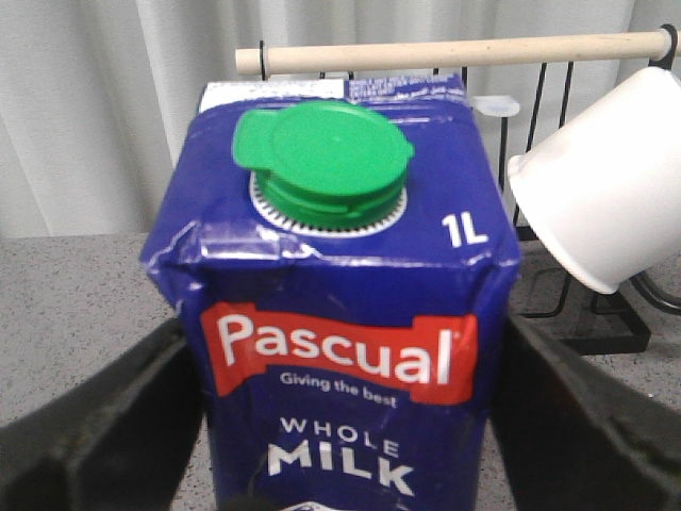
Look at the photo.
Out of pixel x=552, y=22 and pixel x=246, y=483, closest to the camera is pixel x=246, y=483.
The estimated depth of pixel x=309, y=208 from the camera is 82 mm.
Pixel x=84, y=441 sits 68 mm from the camera.
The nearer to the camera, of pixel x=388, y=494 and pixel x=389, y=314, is pixel x=389, y=314.
